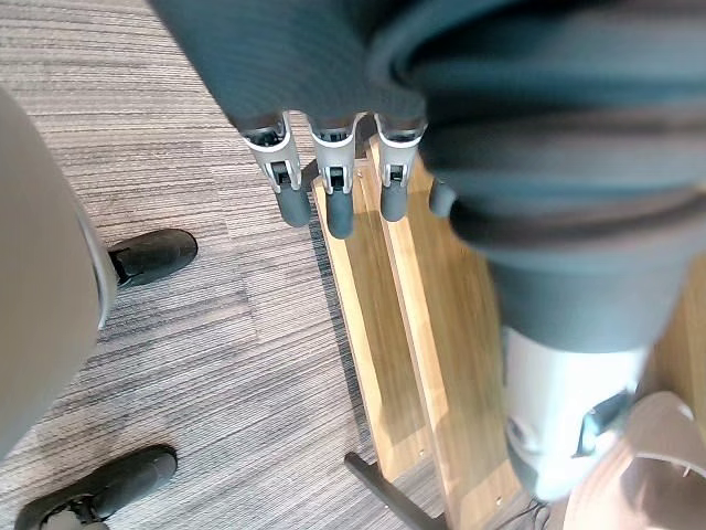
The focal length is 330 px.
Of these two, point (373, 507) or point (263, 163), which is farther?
point (373, 507)

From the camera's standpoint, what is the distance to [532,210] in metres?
0.048

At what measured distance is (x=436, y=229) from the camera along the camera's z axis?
381 mm

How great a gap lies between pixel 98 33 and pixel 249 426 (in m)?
0.618

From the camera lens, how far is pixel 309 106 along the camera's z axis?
0.076 m

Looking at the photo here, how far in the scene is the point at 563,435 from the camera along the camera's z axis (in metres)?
0.066

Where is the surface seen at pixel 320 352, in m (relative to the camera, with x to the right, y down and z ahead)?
(-0.077, 0.145, 0.607)

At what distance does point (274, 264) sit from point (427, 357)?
31.2 centimetres

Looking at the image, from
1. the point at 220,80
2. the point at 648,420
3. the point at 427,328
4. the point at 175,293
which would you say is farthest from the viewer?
the point at 175,293

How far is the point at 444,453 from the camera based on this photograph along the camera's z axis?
15.38 inches

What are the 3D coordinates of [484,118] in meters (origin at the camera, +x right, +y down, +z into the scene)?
(0.018, -0.022, 0.048)

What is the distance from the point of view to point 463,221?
0.061m

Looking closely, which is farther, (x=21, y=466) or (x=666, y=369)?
(x=21, y=466)

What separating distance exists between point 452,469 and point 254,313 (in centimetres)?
36.7

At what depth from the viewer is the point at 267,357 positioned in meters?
0.558

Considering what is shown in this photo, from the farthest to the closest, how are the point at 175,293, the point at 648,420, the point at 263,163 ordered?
the point at 175,293 → the point at 648,420 → the point at 263,163

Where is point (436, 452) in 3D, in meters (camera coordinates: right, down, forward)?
(0.087, 0.210, 0.390)

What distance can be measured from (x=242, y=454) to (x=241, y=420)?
0.056m

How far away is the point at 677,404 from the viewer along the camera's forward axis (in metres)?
0.295

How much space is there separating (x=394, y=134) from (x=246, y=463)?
58.6cm

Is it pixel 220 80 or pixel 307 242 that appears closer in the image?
pixel 220 80

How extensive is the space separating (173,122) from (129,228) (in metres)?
0.172

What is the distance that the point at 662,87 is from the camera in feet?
0.122
